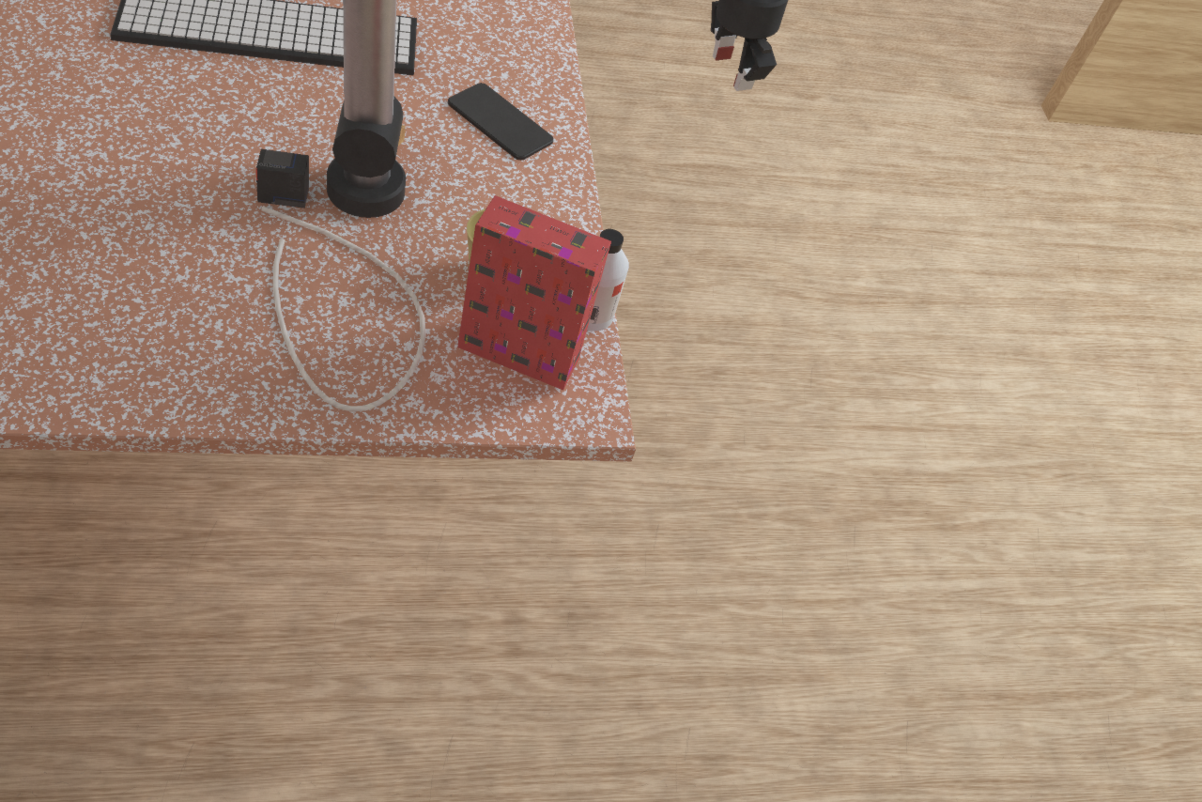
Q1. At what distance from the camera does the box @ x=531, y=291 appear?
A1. 1.37 m

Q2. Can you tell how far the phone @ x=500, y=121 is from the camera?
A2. 1.76 m

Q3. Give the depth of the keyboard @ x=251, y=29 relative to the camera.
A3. 1.76 m

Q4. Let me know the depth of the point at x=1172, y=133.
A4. 3.19 m

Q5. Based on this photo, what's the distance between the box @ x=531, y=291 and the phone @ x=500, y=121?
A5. 0.49 m

